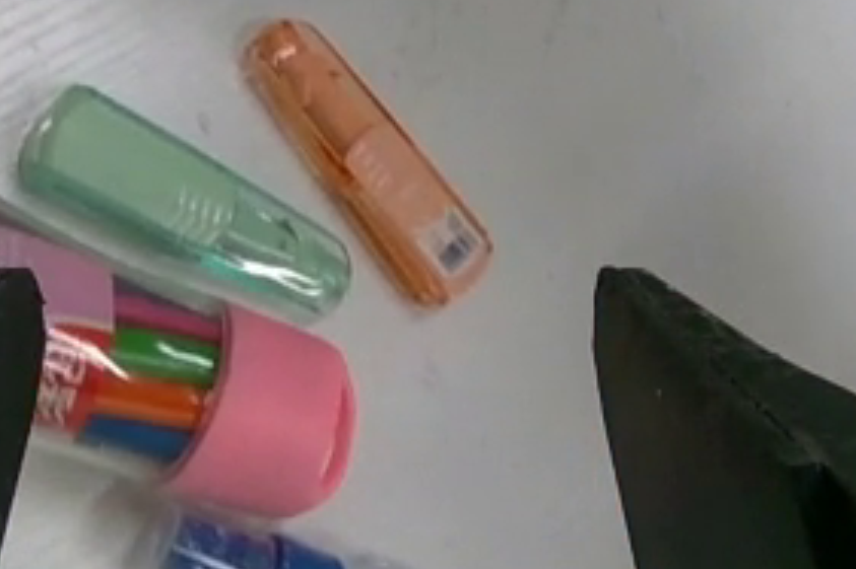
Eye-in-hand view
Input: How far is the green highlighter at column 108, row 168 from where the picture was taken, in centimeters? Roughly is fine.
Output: 27 centimeters
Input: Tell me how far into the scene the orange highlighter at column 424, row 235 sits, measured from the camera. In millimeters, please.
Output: 308 millimeters
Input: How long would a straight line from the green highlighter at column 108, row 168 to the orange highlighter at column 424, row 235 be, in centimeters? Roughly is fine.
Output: 8 centimeters
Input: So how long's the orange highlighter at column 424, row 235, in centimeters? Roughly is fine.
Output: 9 centimeters
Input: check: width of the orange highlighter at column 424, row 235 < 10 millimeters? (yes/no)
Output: no
